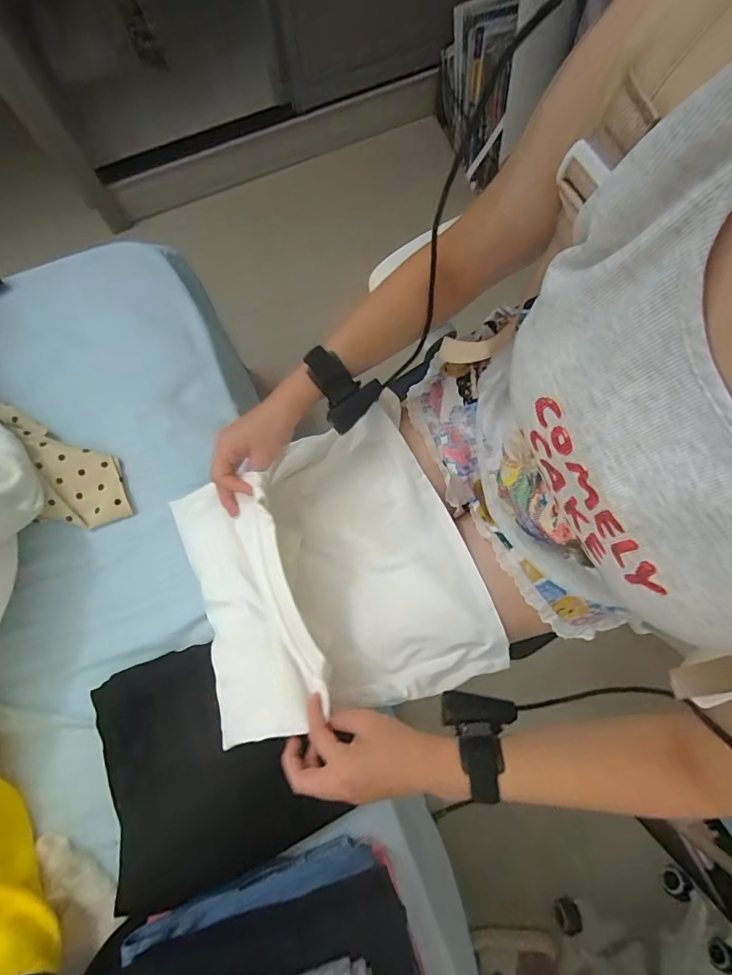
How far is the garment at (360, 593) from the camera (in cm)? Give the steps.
Opposite edges: (221, 736), (504, 629)
Actual size ≈ 35.0 cm
Apparent size = √((504 - 221)² + (736 - 629)²) = 303 px
Focal length ≈ 440 px
Distance from the camera = focal length × actual size / apparent size = 440 × 35.0 / 303 = 50.8 cm
